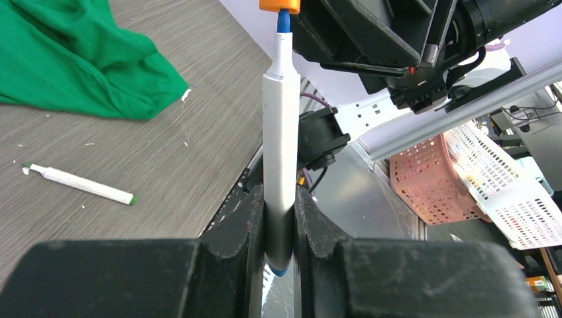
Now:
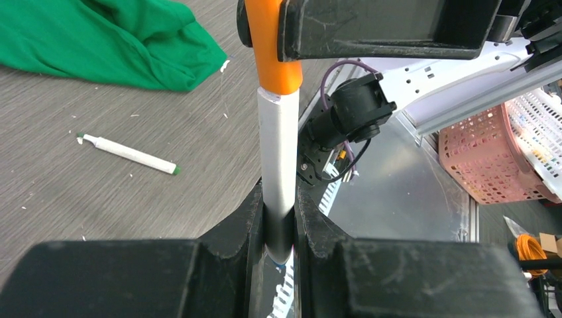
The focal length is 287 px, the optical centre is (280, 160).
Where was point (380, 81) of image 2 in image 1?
[335, 115]
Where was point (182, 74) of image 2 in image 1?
[142, 103]
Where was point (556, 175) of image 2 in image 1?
[486, 197]
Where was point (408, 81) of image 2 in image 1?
[359, 115]
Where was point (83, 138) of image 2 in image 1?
[30, 168]
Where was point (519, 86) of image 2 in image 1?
[454, 119]
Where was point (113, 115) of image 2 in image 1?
[66, 144]
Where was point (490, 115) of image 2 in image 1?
[432, 143]
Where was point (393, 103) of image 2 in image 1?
[348, 134]
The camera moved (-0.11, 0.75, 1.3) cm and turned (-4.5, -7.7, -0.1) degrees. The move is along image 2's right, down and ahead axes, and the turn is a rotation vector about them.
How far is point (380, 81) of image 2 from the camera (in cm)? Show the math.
In image 1: (335, 115)
Lens distortion: small
With the camera's turn undone = (335, 115) rotated by (4.5, 7.7, 0.1) degrees = (378, 90)
Disparity in y = 90 − 81 = 9 px, too small to triangulate
Estimated depth ≈ 39.6 cm
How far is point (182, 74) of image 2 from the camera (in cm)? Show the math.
In image 1: (142, 103)
Lens distortion: small
With the camera's turn undone = (142, 103) rotated by (4.5, 7.7, 0.1) degrees = (185, 83)
Disparity in y = 83 − 74 = 9 px, too small to triangulate
Estimated depth ≈ 37.2 cm
